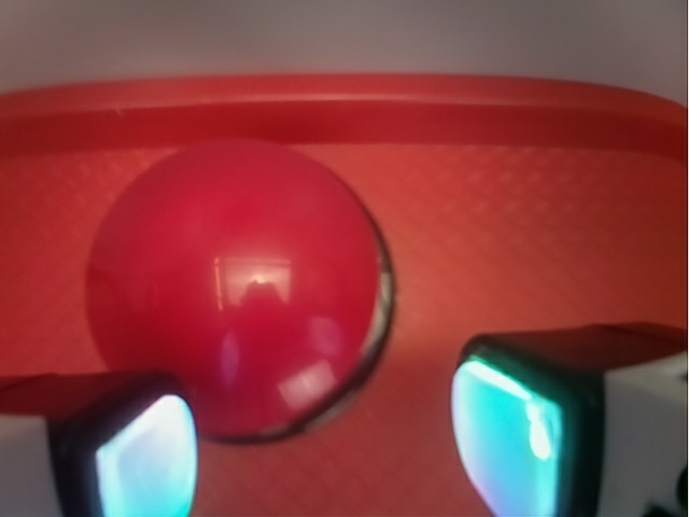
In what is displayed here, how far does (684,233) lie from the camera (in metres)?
0.132

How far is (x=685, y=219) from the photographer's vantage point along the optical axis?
0.134m
